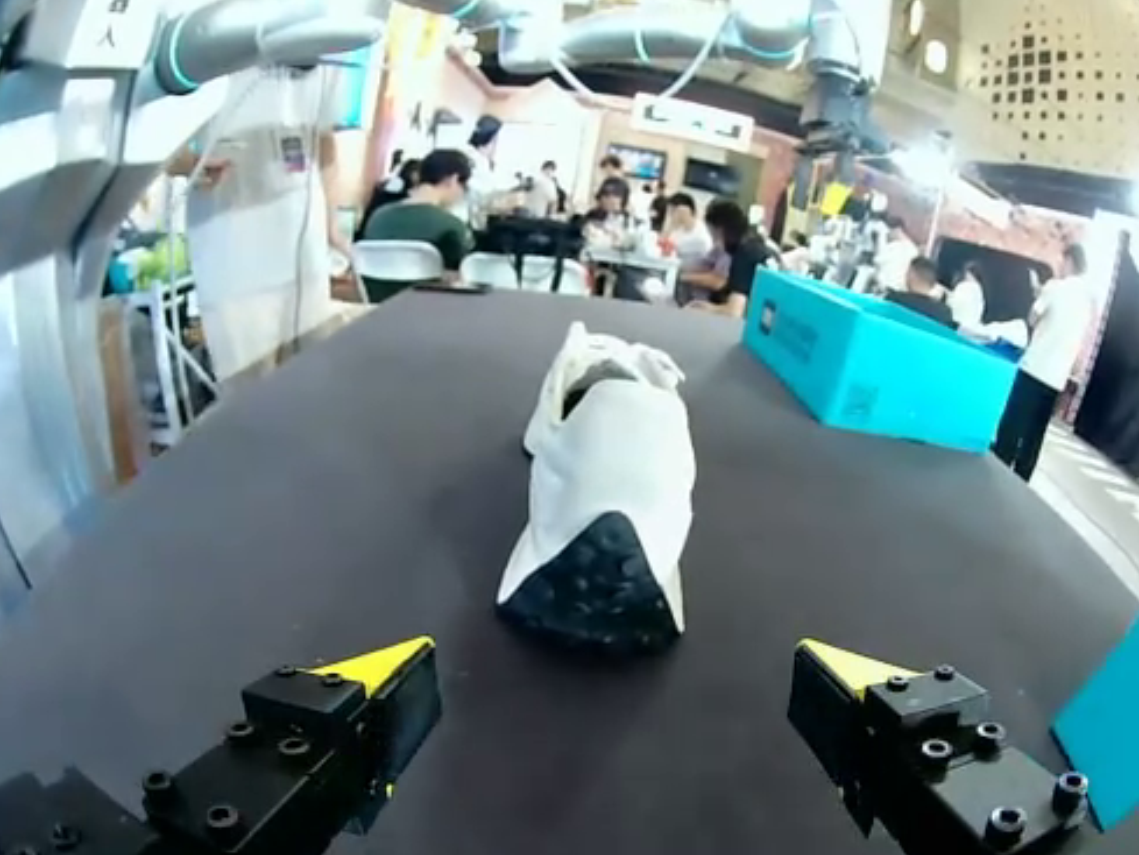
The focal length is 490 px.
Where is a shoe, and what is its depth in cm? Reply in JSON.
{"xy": [597, 483], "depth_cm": 19.6}
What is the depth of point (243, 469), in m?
0.29
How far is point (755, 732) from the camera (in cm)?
19.0
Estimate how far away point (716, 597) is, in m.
0.27
